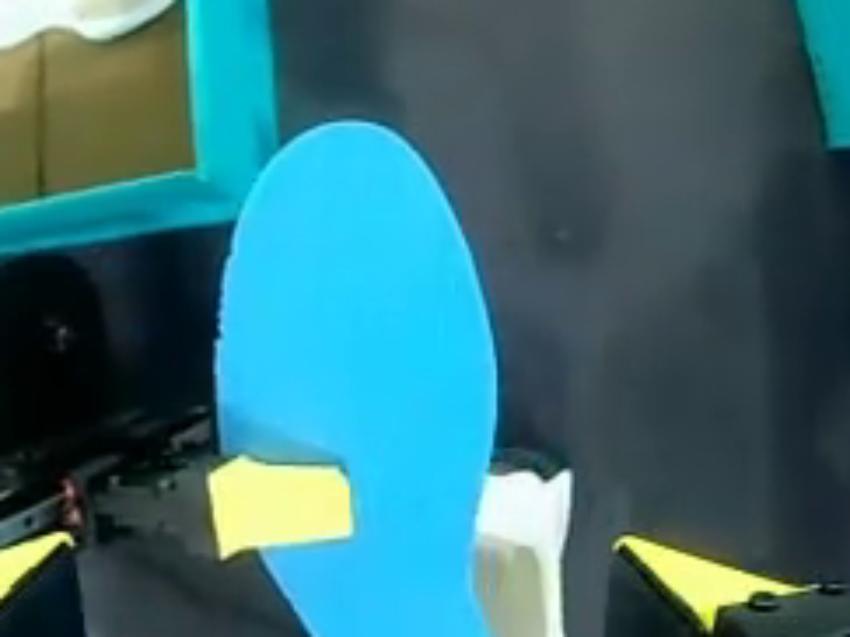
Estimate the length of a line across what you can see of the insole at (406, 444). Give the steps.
True size ≈ 7.7 cm
Endpoints: (244, 455), (496, 438)
Size in pixels = √((496 − 244)² + (455 − 438)²) = 253 px
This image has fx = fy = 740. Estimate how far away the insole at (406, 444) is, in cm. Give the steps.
Depth = focal length × true size ÷ size in pixels = 740 × 7.7 ÷ 253 = 22.5 cm
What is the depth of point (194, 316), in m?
0.560
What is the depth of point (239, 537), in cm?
20.7
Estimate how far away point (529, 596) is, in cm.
40.8
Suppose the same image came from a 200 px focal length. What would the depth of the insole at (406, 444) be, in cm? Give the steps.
Depth = focal length × true size ÷ size in pixels = 200 × 7.7 ÷ 253 = 6.1 cm
